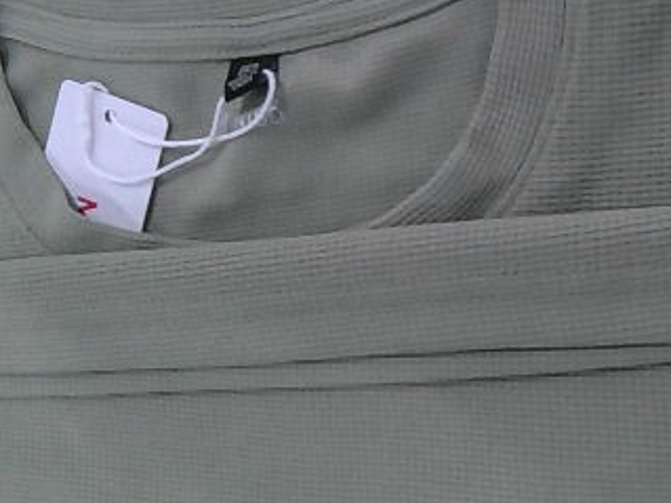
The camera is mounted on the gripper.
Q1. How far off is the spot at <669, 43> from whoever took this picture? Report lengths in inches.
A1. About 9.4 inches

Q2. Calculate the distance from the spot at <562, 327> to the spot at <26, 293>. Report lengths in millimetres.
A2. About 171 millimetres

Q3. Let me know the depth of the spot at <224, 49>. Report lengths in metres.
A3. About 0.285 metres

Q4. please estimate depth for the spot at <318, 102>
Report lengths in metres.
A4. About 0.276 metres

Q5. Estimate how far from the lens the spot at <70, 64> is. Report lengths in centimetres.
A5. About 30.7 centimetres

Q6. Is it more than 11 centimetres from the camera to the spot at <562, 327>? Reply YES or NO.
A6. YES

